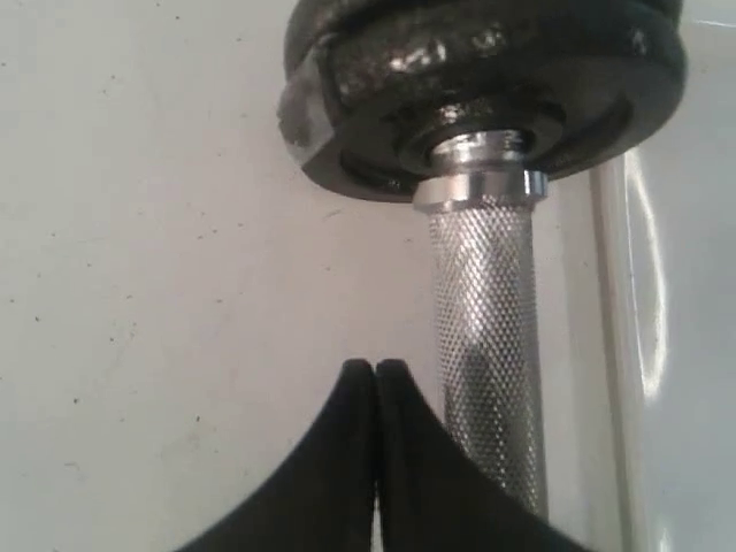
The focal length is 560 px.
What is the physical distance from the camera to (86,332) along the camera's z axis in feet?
0.51

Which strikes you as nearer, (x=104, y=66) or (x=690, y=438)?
(x=104, y=66)

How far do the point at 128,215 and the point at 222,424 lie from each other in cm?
6.6

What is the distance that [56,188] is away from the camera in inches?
6.13

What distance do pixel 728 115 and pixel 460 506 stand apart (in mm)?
295

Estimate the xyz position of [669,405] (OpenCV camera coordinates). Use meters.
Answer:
(0.132, 0.067, 0.248)

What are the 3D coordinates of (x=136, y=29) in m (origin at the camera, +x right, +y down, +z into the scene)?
(-0.067, -0.065, 0.168)

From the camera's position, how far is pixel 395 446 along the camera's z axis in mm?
82

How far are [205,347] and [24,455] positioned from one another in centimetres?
5.1

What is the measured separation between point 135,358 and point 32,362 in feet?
0.08

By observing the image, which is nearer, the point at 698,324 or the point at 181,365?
the point at 181,365

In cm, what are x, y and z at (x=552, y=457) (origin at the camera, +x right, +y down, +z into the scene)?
(7.1, 7.9, 21.7)

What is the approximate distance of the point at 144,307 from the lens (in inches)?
6.38

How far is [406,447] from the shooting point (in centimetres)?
8.0

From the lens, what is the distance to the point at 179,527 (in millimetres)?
157

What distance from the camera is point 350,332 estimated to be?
0.607 ft

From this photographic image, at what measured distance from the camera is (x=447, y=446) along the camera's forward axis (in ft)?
0.26

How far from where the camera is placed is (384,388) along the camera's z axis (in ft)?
0.32

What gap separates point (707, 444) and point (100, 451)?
0.25 m

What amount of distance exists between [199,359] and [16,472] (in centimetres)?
5.1

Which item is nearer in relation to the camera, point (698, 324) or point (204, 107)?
point (204, 107)
